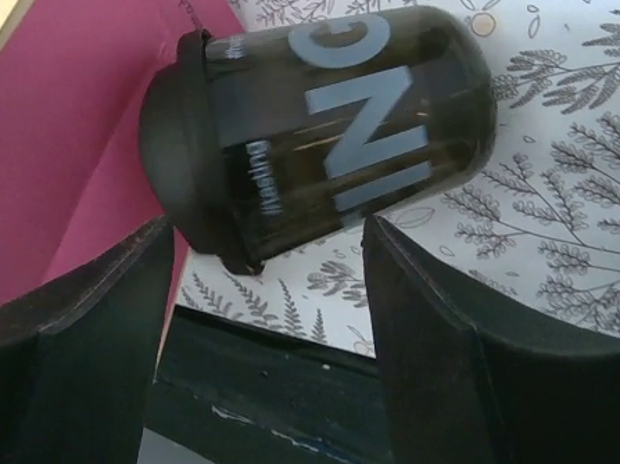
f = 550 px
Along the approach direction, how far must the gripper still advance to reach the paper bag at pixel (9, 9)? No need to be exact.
5 centimeters
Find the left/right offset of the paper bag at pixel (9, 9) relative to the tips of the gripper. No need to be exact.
left 7 centimeters
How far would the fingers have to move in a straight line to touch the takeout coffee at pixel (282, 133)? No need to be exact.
3 centimeters
